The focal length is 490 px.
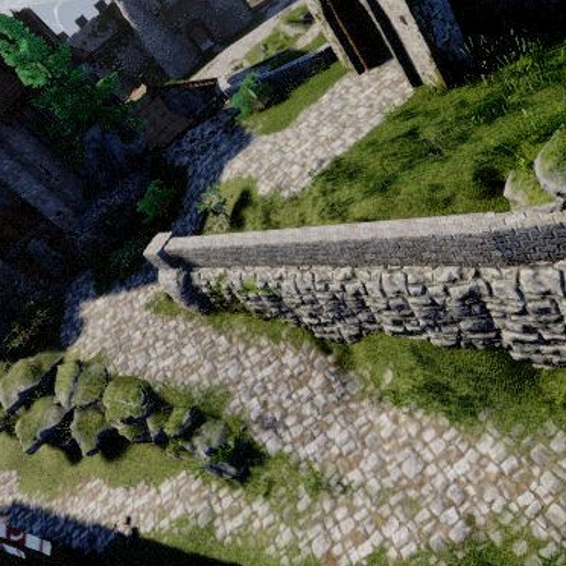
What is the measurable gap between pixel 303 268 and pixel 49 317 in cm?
1438

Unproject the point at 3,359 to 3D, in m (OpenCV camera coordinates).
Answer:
(-12.10, 3.16, 22.15)

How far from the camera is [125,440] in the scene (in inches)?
725

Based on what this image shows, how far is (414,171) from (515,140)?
2301mm

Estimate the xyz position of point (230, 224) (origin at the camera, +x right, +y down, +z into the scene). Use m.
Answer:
(-1.78, -2.10, 16.67)

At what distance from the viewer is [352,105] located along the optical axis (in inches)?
596

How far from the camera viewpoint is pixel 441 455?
11.8 m

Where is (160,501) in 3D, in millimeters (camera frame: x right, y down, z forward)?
(-3681, 6471, 15960)

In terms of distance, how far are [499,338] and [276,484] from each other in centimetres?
705

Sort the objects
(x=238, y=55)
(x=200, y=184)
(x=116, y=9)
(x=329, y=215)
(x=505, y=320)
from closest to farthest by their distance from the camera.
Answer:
(x=505, y=320), (x=329, y=215), (x=200, y=184), (x=238, y=55), (x=116, y=9)

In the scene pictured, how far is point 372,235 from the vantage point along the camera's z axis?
35.5 feet

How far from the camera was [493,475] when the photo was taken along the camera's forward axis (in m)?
11.0

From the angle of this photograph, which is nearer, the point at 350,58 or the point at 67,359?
the point at 350,58

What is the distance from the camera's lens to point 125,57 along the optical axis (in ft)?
181

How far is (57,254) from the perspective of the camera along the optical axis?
86.8 feet

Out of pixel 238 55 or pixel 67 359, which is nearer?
pixel 67 359

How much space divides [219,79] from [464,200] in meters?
18.1

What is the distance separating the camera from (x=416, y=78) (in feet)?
43.7

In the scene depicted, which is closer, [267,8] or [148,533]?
[148,533]

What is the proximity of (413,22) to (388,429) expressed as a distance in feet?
33.6

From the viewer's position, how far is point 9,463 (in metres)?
22.0

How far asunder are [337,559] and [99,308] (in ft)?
46.0

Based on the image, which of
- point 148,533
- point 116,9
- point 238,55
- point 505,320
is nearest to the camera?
point 505,320
